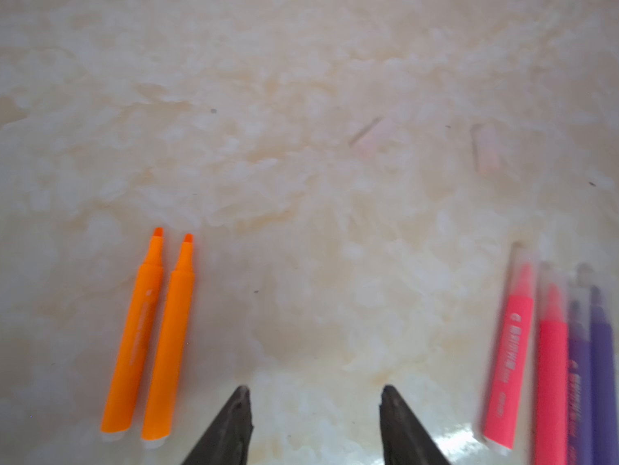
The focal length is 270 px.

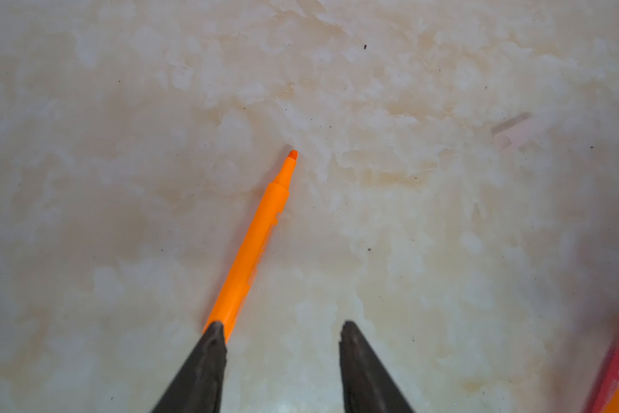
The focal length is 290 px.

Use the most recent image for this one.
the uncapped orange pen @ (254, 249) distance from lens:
177 mm.
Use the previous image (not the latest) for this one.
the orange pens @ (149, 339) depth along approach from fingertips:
77 mm.
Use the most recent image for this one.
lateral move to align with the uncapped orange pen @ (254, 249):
Left 14 mm.
